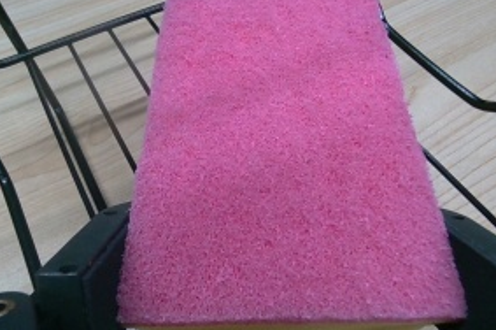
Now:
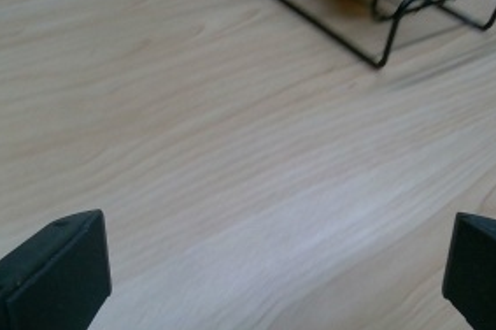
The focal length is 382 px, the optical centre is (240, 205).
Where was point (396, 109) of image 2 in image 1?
out of view
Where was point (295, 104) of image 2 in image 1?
out of view
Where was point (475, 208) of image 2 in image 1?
out of view
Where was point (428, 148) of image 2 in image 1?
out of view
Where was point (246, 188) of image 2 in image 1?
out of view
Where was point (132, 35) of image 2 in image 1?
out of view
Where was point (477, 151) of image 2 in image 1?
out of view
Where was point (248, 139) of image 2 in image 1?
out of view
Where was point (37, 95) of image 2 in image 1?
out of view
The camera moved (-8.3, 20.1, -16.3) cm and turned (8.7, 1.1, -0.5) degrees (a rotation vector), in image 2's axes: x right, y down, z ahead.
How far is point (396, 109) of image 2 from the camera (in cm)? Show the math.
Match in image 1: out of view, so can't triangulate
Depth by eye: about 22.5 cm
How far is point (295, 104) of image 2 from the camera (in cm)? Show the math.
Match in image 1: out of view, so can't triangulate
Depth by eye: about 22.7 cm
